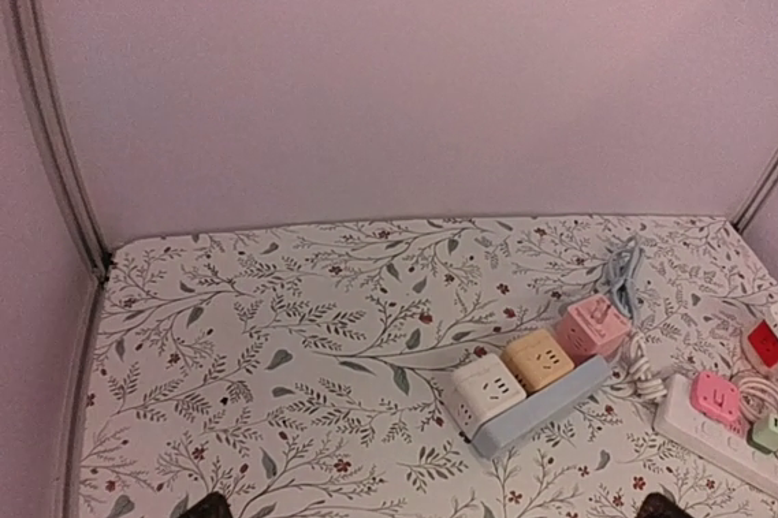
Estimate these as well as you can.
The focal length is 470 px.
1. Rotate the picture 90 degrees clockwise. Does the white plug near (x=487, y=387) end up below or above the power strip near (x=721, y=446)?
above
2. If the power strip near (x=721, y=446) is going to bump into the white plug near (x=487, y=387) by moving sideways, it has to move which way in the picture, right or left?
left
